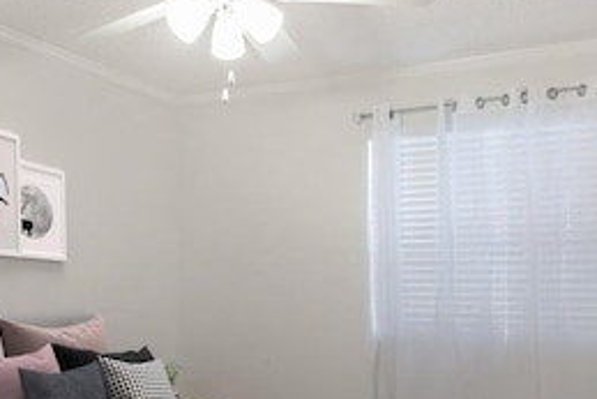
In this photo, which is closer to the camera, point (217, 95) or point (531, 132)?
point (531, 132)

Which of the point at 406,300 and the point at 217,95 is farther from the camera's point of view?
the point at 217,95

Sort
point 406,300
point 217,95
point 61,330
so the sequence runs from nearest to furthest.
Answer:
point 61,330, point 406,300, point 217,95

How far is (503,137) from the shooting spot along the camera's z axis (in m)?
4.12

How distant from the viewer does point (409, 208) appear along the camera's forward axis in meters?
4.31

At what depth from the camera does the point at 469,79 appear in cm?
433

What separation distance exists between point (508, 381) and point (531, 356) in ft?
0.61

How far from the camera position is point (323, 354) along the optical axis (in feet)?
14.7

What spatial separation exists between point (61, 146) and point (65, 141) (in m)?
0.04

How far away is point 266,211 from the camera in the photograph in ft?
15.6

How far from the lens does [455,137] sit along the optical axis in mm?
4241

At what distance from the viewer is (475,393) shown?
3.98 meters

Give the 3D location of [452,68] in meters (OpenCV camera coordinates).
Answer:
(0.86, -0.71, 4.35)

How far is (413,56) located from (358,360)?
1746 mm

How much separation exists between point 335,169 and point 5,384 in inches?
97.1

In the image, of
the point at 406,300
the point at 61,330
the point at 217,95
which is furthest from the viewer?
the point at 217,95

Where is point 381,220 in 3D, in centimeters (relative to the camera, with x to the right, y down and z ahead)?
(47, 13, 432)

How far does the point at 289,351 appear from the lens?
15.0 feet

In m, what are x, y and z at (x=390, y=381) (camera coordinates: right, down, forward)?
(0.53, 1.06, 4.26)

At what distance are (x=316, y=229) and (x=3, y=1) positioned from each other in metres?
2.07

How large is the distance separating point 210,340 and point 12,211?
63.0 inches

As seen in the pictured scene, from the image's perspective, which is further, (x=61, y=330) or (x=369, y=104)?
(x=369, y=104)

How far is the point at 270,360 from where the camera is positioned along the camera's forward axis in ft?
15.1
